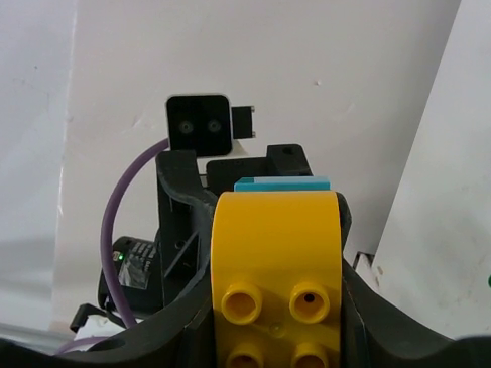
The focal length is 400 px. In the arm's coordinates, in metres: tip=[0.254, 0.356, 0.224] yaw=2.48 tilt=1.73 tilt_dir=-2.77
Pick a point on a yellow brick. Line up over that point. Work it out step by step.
Yellow brick: at (276, 240)
Spot straight below the gripper: right of the picture
Error right in the picture ≈ 0.027 m (as if seen from straight overhead; perspective puts the point's pixel left of the landing spot)
Error up in the picture ≈ -0.045 m
Picture right, in the arm's axes = (cos(yaw), sin(yaw)) = (cos(2.48), sin(2.48)) = (-0.789, 0.614)
Picture up, in the arm's axes = (-sin(yaw), cos(yaw)) = (-0.614, -0.789)
Move = error right × picture right + error up × picture up = 0.027 × (-0.789, 0.614) + (-0.045) × (-0.614, -0.789) = (0.006, 0.052) m
Target = tip + move = (0.254, 0.356) + (0.006, 0.052) = (0.260, 0.408) m
Length of the move = √(0.006² + 0.052²) = 0.052 m
Lined up before the move (within 0.02 m)? 0.052 ≥ 0.02, so no
